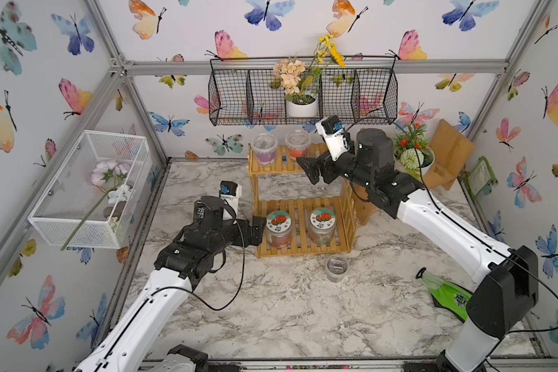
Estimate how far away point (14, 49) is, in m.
0.64
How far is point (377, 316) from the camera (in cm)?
85.8
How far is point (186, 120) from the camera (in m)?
1.13
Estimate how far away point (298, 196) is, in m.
1.12
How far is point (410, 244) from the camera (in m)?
1.00
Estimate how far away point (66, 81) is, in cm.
77.3
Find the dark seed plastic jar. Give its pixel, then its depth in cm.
(337, 265), 88.8 cm
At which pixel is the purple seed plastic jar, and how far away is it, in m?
(264, 145), 0.799 m
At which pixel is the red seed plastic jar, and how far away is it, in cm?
(297, 142), 80.2 cm
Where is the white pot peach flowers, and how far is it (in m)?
(300, 83), 0.878 m
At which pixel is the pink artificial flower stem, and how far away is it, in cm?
(110, 175), 75.8 cm
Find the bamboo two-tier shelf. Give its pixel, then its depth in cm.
(320, 225), 91.9 cm
